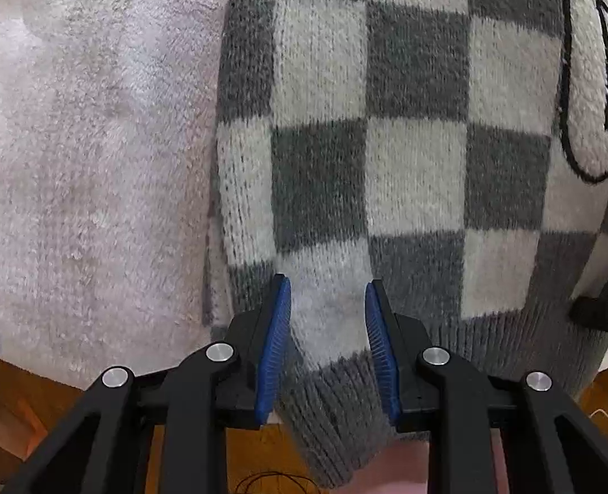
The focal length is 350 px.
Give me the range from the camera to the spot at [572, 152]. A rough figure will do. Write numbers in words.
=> one hundred thirty-three millimetres
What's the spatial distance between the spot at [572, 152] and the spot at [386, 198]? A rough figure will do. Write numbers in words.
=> one hundred six millimetres
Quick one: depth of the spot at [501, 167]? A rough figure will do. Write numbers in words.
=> one hundred thirty-five millimetres
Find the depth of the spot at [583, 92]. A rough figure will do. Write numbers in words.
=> one hundred twenty-three millimetres
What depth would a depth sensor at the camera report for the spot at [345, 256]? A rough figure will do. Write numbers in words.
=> one hundred forty millimetres
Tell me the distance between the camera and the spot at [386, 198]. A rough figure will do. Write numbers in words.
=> one hundred thirty-seven millimetres
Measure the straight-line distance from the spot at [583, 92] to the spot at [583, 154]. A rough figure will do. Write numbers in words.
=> thirty-three millimetres
